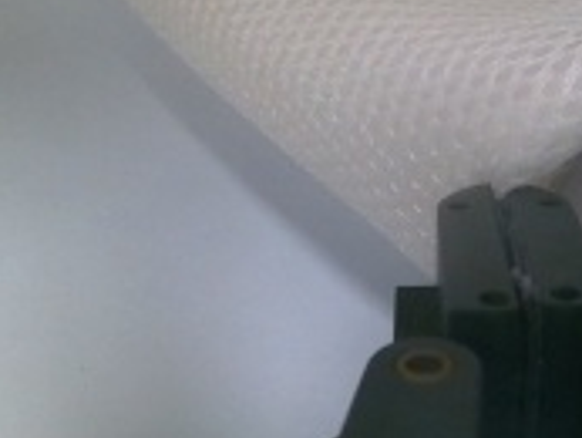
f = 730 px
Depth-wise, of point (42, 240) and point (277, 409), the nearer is point (277, 409).
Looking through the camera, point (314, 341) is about 14 cm away.
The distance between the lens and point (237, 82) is 15 cm.
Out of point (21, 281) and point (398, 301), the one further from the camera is point (21, 281).
